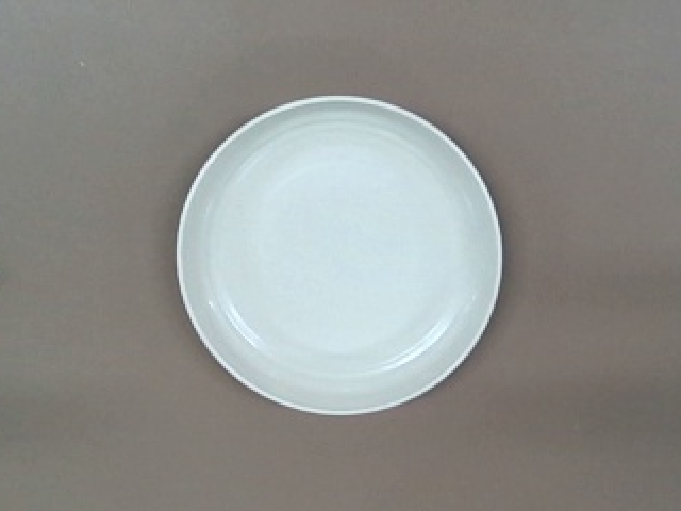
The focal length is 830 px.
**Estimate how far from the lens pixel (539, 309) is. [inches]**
20.8

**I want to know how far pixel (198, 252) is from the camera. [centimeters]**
51.6

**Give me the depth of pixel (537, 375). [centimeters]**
53.7

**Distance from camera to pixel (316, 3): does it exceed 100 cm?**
no

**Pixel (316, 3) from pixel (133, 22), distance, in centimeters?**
11.0

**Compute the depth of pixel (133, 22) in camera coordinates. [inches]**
19.9

